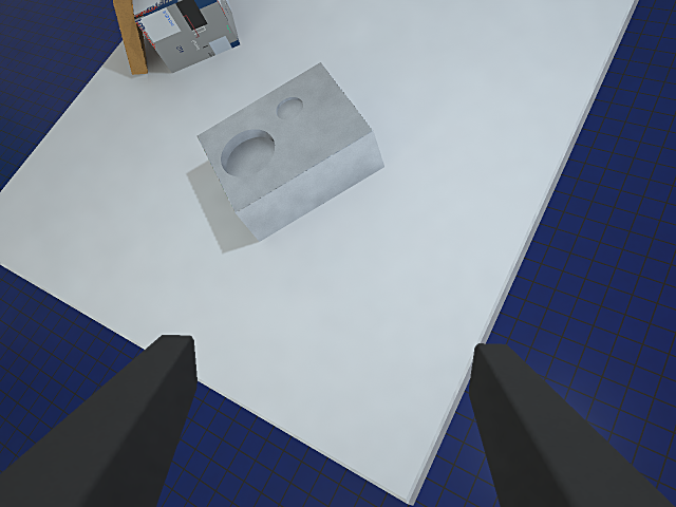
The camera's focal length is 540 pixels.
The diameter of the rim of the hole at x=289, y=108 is 0.9 inches.
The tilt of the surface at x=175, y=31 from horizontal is 90 deg.
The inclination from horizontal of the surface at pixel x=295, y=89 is 0 deg.
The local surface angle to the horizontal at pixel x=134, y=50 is 90 deg.
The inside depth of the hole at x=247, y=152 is 0.4 inches.
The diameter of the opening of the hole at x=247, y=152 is 1.9 inches.
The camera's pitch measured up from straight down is 30 deg.
